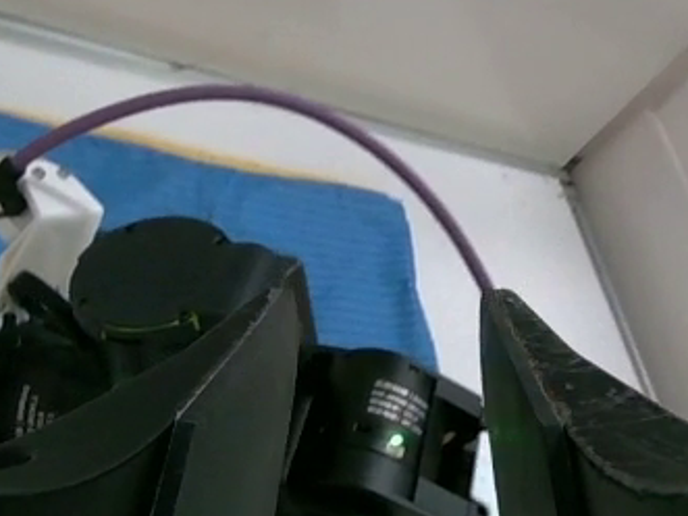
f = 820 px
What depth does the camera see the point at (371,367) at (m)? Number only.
0.326

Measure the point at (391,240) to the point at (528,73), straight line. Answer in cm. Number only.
31.4

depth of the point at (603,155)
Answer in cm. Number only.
116.8

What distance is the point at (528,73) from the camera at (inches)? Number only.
39.7

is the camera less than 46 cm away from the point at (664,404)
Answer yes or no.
No.

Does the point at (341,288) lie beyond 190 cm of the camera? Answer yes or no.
No.

